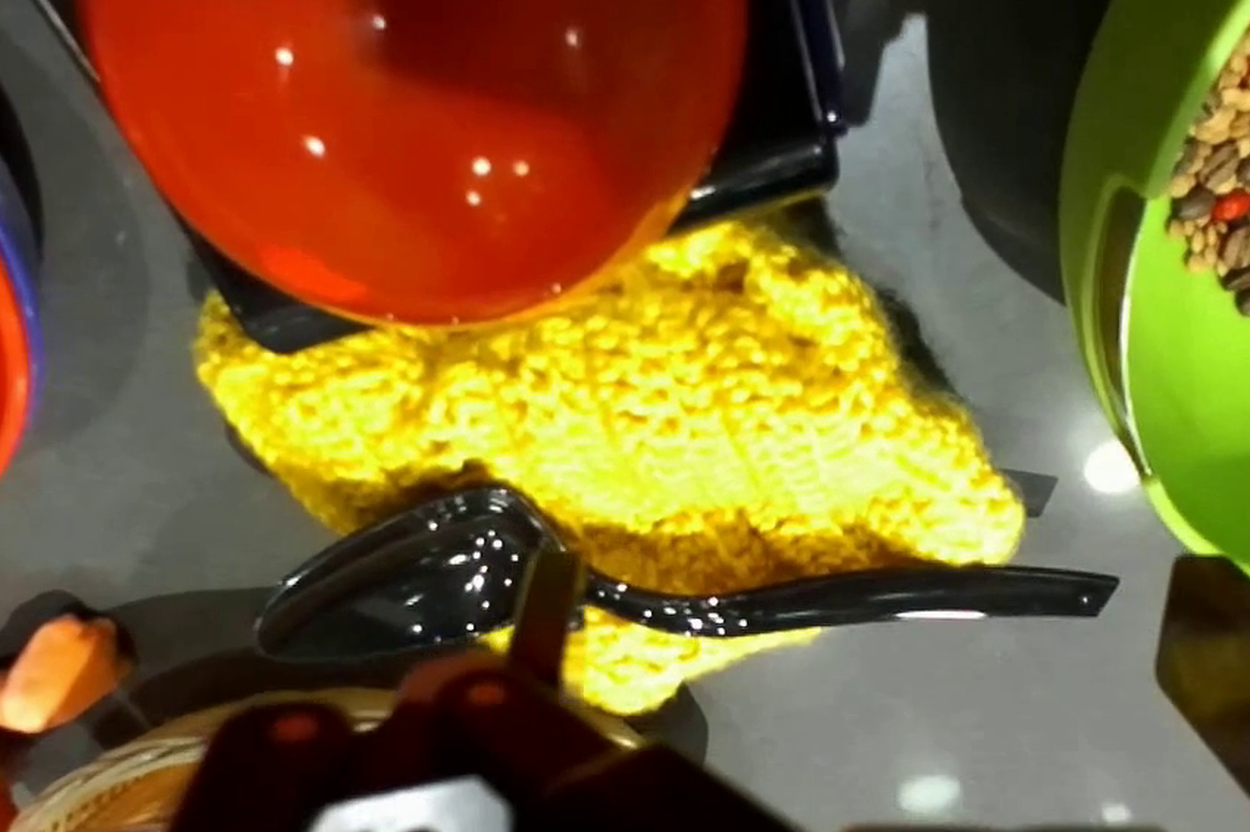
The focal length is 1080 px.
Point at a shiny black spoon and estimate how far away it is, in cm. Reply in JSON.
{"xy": [413, 585], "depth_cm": 26.5}
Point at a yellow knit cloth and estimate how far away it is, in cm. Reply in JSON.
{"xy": [700, 412], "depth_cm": 23.0}
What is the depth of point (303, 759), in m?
0.10
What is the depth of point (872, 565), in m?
0.30
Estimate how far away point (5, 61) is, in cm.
22.7
